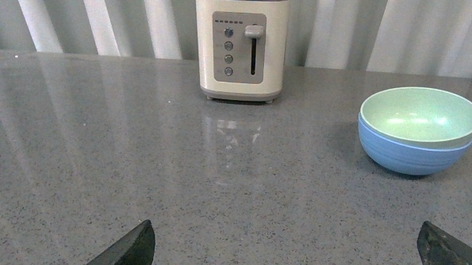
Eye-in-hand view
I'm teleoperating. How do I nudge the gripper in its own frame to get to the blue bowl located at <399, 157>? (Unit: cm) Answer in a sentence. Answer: Using the gripper's own axes, the move from the fingertips to the blue bowl located at <399, 157> is 16.4 centimeters to the right, 10.8 centimeters down and 25.0 centimeters forward.
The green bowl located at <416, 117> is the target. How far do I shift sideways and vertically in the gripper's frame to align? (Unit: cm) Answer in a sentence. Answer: The in-plane displacement from the gripper axis to the green bowl located at <416, 117> amounts to 22.7 centimeters to the right and 9.7 centimeters down.
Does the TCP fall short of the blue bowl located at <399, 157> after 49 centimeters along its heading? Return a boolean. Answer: False
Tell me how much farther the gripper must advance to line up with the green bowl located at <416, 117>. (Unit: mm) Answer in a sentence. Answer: In the pointing direction, the distance still to close between the jaws and the green bowl located at <416, 117> is 351 millimeters.
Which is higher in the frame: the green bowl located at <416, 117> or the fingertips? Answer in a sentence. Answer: The green bowl located at <416, 117> is higher in the frame.
